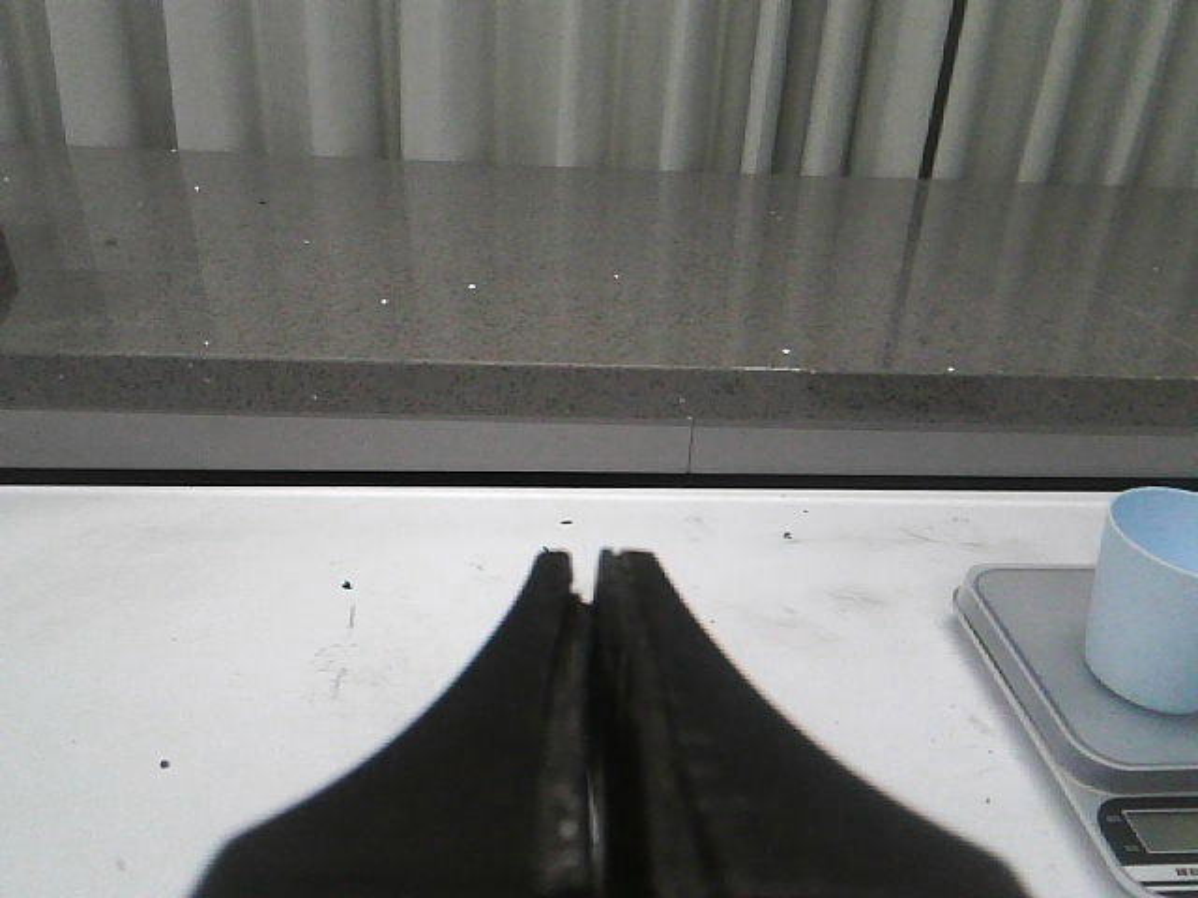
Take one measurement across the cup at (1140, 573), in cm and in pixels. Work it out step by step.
True size ≈ 9.9 cm
Edge pixels: (1140, 489), (1140, 704)
Size in the image = 704 - 489 = 215 px
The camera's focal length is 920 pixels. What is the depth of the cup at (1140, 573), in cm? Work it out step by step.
Depth = focal length × true size / size in the image = 920 × 9.9 / 215 = 42.4 cm
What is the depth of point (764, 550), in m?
0.590
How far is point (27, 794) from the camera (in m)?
0.401
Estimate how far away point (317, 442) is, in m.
0.631
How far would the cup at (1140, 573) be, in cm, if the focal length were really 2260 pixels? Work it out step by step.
Depth = focal length × true size / size in the image = 2260 × 9.9 / 215 = 104.1 cm
